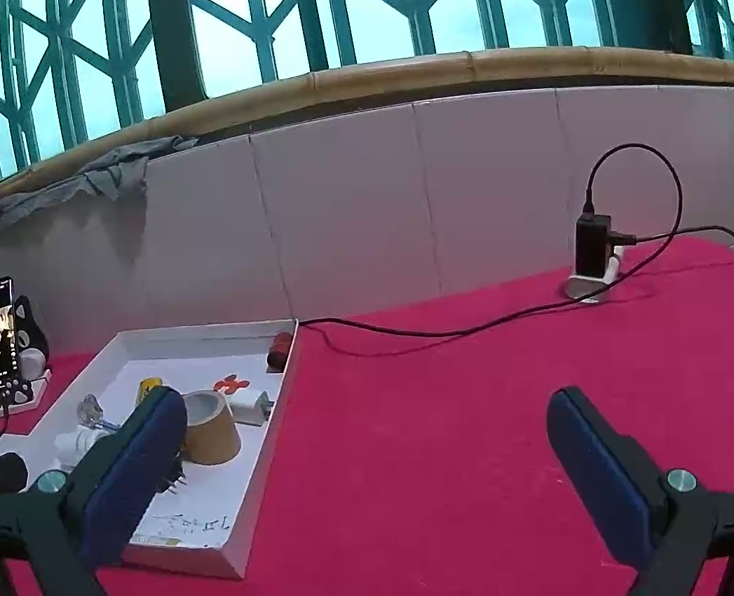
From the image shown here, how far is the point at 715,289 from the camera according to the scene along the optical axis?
1.340 feet

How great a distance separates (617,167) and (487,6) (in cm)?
37.8

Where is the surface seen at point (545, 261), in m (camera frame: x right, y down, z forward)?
(0.246, -0.047, 0.559)

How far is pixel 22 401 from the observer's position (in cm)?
41.3

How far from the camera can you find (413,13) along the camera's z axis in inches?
24.40

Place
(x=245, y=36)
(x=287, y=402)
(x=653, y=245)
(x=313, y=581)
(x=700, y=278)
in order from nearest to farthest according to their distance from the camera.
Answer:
(x=313, y=581), (x=287, y=402), (x=700, y=278), (x=653, y=245), (x=245, y=36)

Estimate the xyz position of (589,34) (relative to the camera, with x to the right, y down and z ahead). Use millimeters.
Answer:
(447, -513, 659)

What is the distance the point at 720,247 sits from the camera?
494mm

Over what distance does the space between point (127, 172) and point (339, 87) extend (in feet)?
0.921

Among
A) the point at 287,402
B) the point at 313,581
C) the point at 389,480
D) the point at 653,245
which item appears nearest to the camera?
the point at 313,581

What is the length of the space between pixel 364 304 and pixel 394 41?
465 mm

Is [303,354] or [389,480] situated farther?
[303,354]

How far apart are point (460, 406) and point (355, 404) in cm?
9.7

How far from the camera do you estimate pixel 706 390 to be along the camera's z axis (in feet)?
0.932

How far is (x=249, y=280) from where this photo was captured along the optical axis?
532 mm

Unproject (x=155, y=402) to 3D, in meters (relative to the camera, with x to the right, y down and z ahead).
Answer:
(-0.052, 0.027, 0.096)

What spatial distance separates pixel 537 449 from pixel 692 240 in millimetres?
496

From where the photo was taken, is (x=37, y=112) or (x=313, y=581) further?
(x=37, y=112)

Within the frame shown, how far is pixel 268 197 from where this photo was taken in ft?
1.624

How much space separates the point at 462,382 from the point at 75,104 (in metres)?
0.799

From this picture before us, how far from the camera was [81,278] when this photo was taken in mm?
508

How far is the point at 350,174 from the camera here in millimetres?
494

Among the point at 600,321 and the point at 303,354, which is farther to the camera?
the point at 303,354
